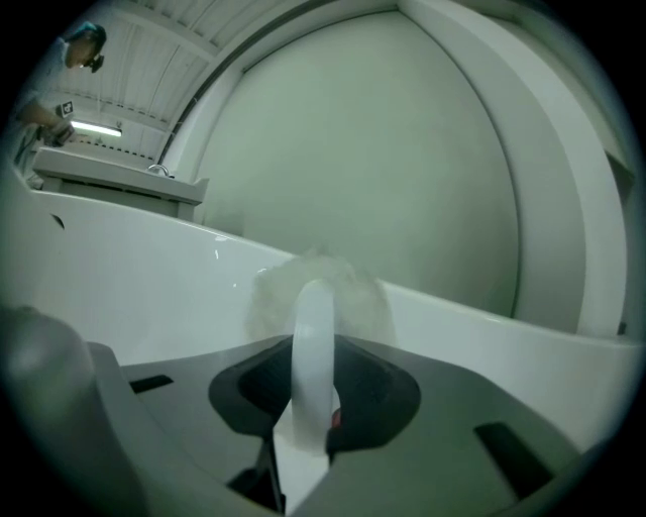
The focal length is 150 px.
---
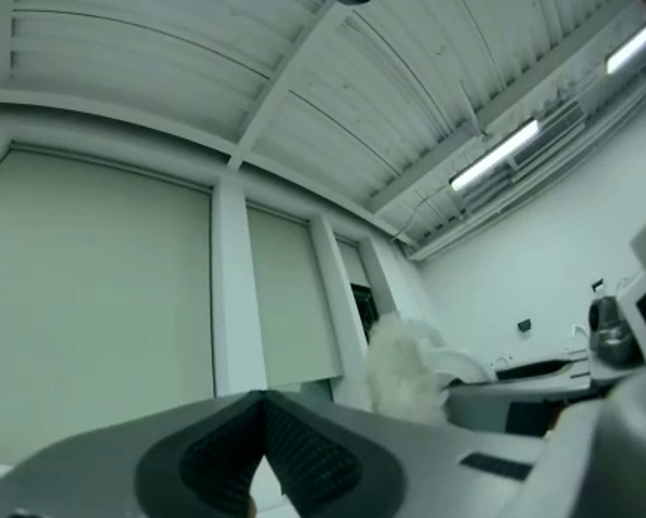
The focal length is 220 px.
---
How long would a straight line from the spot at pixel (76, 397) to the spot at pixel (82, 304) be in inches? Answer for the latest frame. 16.7 in
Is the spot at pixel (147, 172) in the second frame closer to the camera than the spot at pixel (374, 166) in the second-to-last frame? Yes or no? No
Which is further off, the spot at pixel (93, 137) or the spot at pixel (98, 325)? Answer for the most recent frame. The spot at pixel (93, 137)
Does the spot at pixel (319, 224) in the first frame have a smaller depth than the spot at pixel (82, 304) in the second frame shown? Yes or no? Yes
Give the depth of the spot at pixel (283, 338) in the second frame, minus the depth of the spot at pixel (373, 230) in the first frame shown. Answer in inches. 41.9 in
